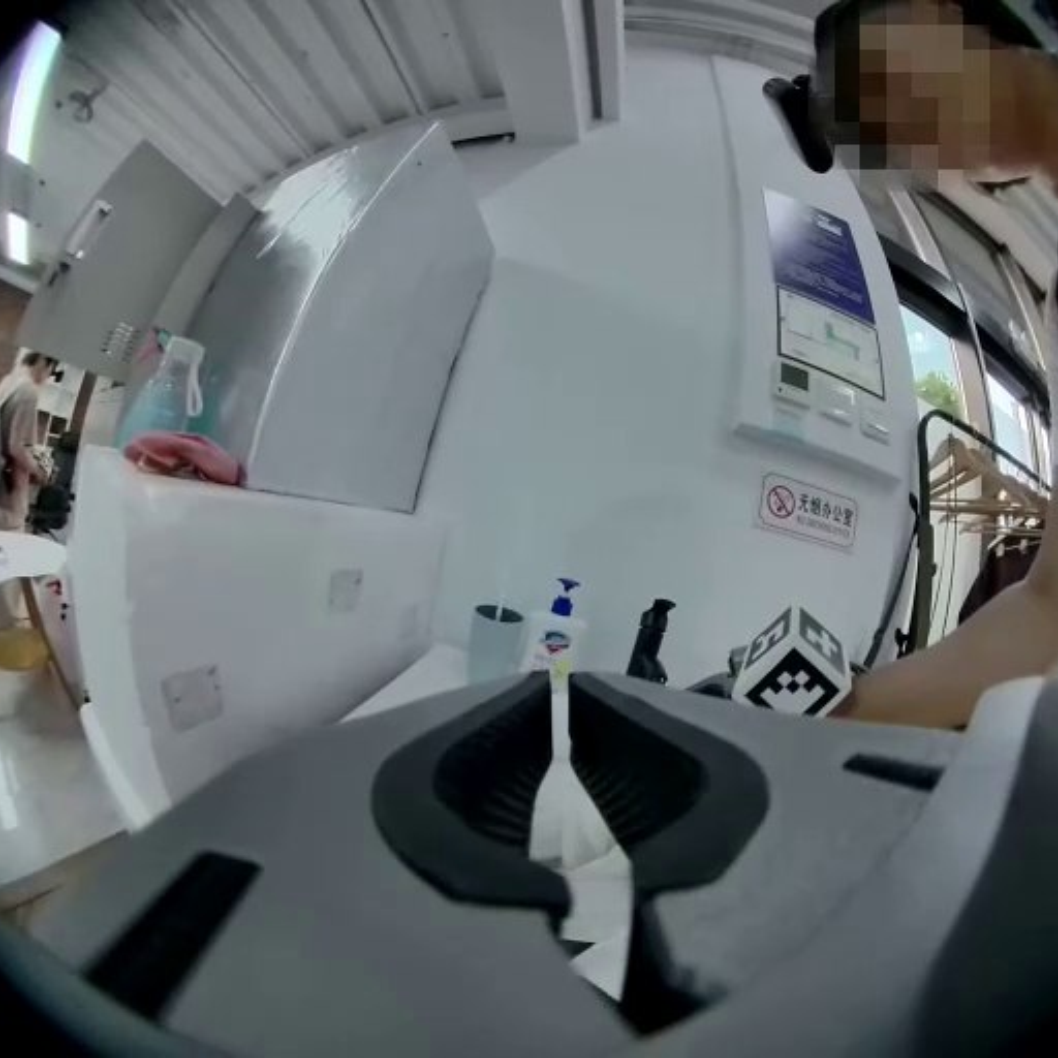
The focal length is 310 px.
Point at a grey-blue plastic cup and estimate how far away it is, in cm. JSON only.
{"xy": [494, 629], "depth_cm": 44.1}
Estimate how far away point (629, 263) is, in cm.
61.9
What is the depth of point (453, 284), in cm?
53.2
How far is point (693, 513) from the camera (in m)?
0.573
